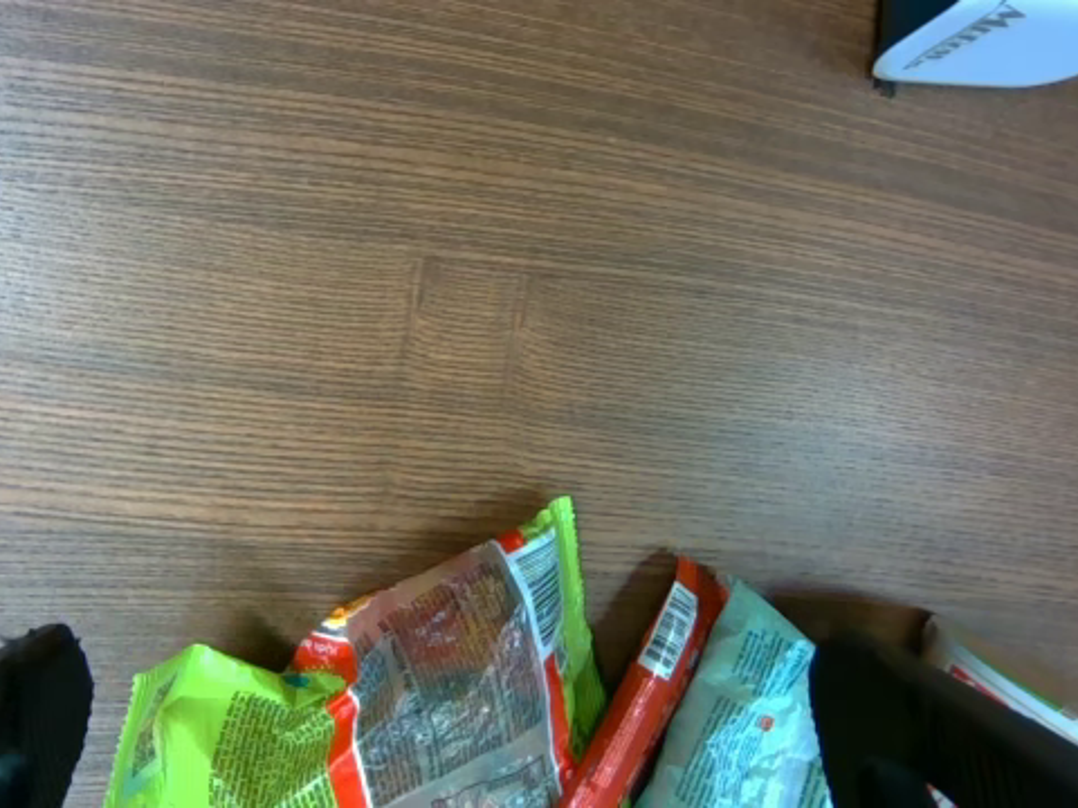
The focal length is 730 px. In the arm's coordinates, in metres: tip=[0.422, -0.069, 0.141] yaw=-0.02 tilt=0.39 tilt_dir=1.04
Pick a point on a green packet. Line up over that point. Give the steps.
Green packet: at (434, 705)
Where the gripper would land: (361, 453)
Offset right in the picture ≈ 0.018 m
Offset up in the picture ≈ -0.072 m
Picture right, in the arm's axes = (cos(yaw), sin(yaw)) = (cos(-0.02), sin(-0.02)) = (1.000, -0.020)
Picture up, in the arm's axes = (-sin(yaw), cos(yaw)) = (0.020, 1.000)
Move = offset right × picture right + offset up × picture up = 0.018 × (1.000, -0.020) + (-0.072) × (0.020, 1.000) = (0.017, -0.072) m
Target = tip + move = (0.422, -0.069) + (0.017, -0.072) = (0.439, -0.141) m
Length of the move = √(0.017² + (-0.072)²) = 0.074 m
Lined up already (within 0.02 m)? 0.074 ≥ 0.02, so no
